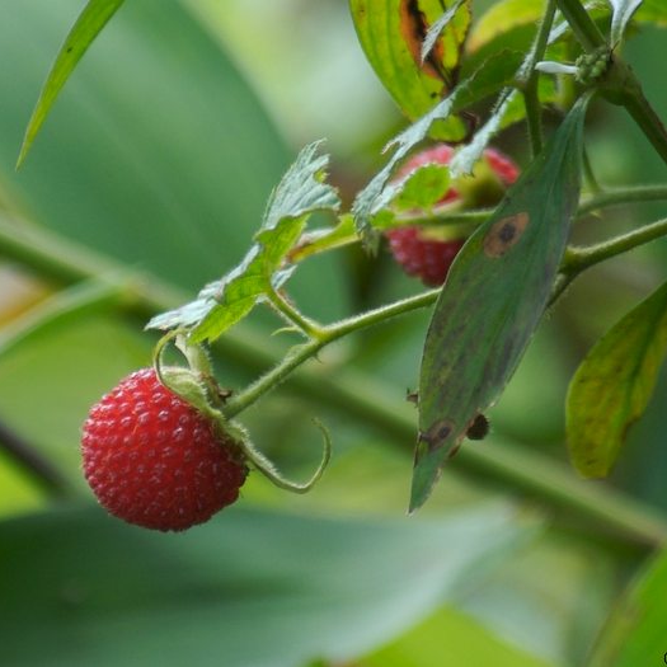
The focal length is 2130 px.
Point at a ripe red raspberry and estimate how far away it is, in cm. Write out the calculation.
Location: (158, 456)
Opposite edges: (92, 408), (225, 506)
Size in the image = sqrt((225 - 92)**2 + (506 - 408)**2) = 165 px
Real size ~ 1.5 cm
Distance from the camera = focal length * real size / size in the image = 2130 * 1.5 / 165 = 19.4 cm
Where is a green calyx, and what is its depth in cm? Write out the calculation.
Location: (212, 403)
Opposite edges: (156, 346), (310, 489)
Size in the image = sqrt((310 - 156)**2 + (489 - 346)**2) = 210 px
Real size ~ 1.9 cm
Distance from the camera = focal length * real size / size in the image = 2130 * 1.9 / 210 = 19.3 cm
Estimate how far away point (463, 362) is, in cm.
16.7
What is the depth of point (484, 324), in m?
0.167
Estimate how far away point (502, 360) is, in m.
0.165
